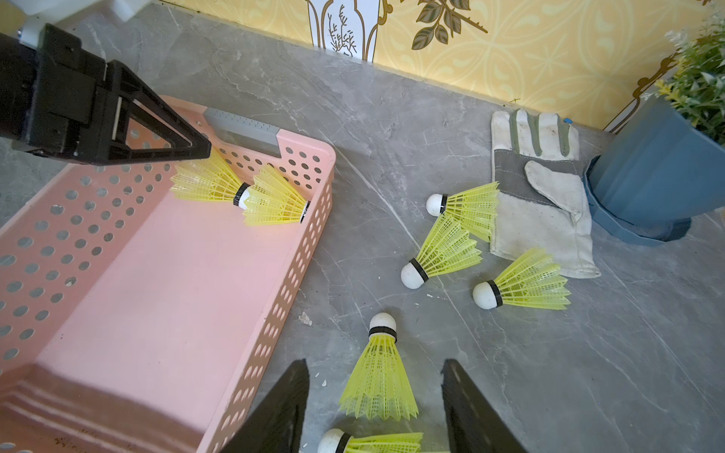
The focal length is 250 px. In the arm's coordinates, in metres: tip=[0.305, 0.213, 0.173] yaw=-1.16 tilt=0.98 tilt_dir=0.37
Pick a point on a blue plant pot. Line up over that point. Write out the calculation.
Blue plant pot: at (659, 176)
Spot straight below the gripper: (361, 380)
Offset right in the picture ~ 0.315 m
Offset up in the picture ~ 0.182 m
Picture right, in the arm's axes = (cos(yaw), sin(yaw)) = (cos(-1.16), sin(-1.16)) = (0.399, -0.917)
Picture up, in the arm's axes = (-sin(yaw), cos(yaw)) = (0.917, 0.399)
Move = offset right * picture right + offset up * picture up = 0.315 * (0.399, -0.917) + 0.182 * (0.917, 0.399) = (0.293, -0.216) m
Target = tip + move = (0.305, 0.213) + (0.293, -0.216) = (0.598, -0.003) m
Distance to move = sqrt(0.293**2 + (-0.216)**2) = 0.364 m
Lined up to begin with (within 0.02 m)? 0.364 >= 0.02, so no
